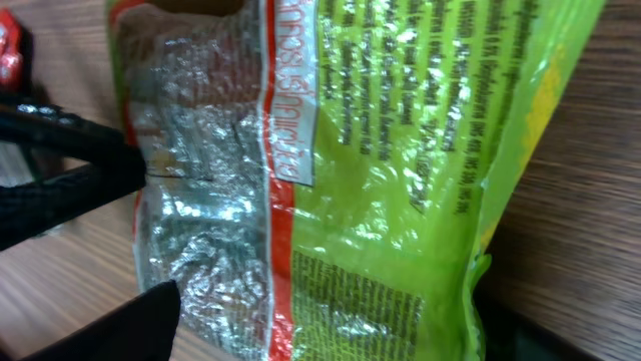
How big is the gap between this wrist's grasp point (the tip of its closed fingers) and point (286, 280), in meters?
0.02

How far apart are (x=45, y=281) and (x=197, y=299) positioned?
214 millimetres

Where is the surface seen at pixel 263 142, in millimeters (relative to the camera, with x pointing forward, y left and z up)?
(100, 16, 11)

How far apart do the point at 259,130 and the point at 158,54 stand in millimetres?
60

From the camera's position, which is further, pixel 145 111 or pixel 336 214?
pixel 145 111

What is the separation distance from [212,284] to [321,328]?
0.160 feet

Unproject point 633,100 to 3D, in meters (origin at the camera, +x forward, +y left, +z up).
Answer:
(0.070, -0.068, 0.017)

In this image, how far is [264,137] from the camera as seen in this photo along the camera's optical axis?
0.325 ft

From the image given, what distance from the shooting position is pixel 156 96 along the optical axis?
12.7 centimetres

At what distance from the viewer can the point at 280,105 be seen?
0.305ft

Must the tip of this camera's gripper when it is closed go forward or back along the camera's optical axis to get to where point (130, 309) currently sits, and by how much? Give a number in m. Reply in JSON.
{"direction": "back", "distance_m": 0.022}

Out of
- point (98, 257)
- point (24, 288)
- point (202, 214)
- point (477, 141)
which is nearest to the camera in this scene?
point (477, 141)

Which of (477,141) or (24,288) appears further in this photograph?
(24,288)

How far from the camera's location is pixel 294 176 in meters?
0.10

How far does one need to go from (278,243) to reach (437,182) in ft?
0.17

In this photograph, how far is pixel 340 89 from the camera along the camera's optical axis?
0.276 ft

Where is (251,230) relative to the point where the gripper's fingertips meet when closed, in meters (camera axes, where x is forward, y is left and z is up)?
(0.018, 0.022, 0.017)

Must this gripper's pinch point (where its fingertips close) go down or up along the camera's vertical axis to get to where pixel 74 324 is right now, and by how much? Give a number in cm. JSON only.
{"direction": "down", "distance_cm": 7.7}

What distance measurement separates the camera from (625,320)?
7.9 cm

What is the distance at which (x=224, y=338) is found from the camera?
0.13 meters

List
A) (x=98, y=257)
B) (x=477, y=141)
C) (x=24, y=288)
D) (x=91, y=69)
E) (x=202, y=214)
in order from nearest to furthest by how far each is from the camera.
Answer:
(x=477, y=141)
(x=202, y=214)
(x=91, y=69)
(x=98, y=257)
(x=24, y=288)

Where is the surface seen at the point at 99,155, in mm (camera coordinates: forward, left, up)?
(111, 75, 8)

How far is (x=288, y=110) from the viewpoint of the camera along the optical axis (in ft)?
0.30

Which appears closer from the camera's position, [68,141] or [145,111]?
[68,141]

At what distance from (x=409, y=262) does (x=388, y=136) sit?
0.03m

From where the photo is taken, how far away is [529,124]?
0.07 m

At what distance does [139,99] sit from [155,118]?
0.01m
